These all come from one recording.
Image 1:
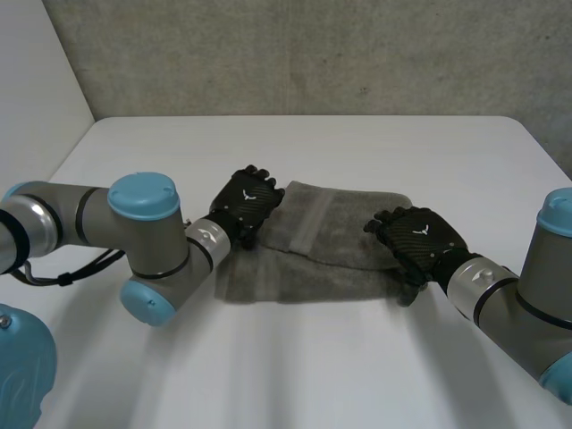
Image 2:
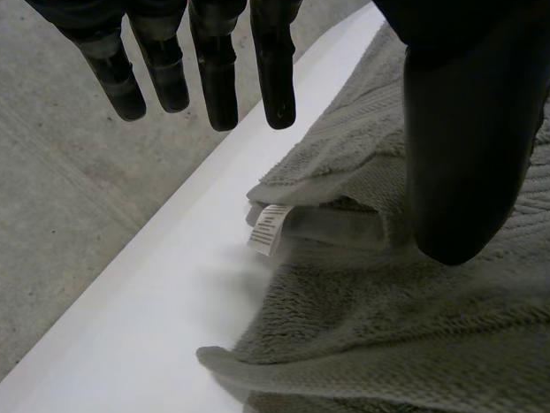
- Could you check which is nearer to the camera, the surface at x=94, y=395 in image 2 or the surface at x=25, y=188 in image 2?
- the surface at x=94, y=395 in image 2
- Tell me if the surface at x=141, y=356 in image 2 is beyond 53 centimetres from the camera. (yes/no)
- no
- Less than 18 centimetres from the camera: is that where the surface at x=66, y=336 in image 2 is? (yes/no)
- no
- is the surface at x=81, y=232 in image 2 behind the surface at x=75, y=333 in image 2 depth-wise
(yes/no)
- yes
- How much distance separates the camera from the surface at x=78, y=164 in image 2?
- ~51.1 centimetres
